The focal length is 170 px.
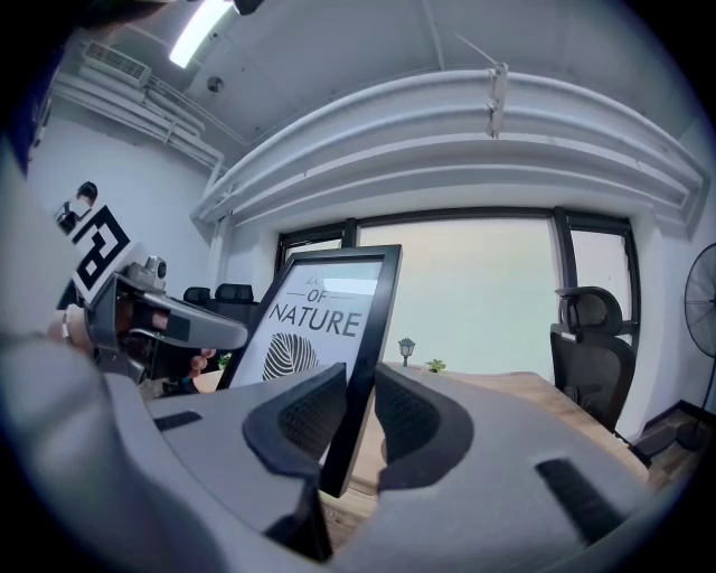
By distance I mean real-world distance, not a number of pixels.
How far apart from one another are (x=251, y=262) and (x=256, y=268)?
11.4 centimetres

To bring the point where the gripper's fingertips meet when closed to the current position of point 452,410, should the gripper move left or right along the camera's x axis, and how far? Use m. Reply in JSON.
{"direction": "right", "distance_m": 0.042}

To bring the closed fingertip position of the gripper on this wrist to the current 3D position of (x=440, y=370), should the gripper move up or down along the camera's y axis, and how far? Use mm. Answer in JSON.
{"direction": "down", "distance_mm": 337}

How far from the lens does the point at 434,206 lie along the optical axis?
1114 millimetres

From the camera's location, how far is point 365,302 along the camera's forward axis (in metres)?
0.137

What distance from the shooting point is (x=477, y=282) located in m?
1.026

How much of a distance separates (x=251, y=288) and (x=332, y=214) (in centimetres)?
97.8

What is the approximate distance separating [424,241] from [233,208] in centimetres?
194.2

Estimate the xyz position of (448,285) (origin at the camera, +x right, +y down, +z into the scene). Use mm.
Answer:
(614, 25, 1112)

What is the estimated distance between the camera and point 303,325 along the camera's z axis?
0.143 meters

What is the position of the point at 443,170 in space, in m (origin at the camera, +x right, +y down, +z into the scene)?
(0.514, -0.696, 0.876)

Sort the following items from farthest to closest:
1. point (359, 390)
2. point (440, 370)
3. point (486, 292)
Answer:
point (486, 292) > point (440, 370) > point (359, 390)

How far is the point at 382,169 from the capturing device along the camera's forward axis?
104.7 cm

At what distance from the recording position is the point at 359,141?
2.622ft

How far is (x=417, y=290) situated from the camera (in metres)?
1.202

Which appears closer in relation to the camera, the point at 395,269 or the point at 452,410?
the point at 452,410

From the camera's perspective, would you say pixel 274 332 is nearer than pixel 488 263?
Yes

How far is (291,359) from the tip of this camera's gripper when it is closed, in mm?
58

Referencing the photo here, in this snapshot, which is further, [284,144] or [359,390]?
[284,144]

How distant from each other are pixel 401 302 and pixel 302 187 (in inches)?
49.78

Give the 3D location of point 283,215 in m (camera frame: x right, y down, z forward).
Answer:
(-0.727, -0.631, 1.447)

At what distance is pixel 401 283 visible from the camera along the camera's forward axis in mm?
1263

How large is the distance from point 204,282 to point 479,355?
9.513 feet

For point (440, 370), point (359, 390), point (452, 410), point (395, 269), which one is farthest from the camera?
point (440, 370)

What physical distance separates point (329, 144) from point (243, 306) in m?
1.433

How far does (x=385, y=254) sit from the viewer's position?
15.4cm

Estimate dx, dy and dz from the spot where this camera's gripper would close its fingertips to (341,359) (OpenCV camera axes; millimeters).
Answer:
(-7, 5, 12)
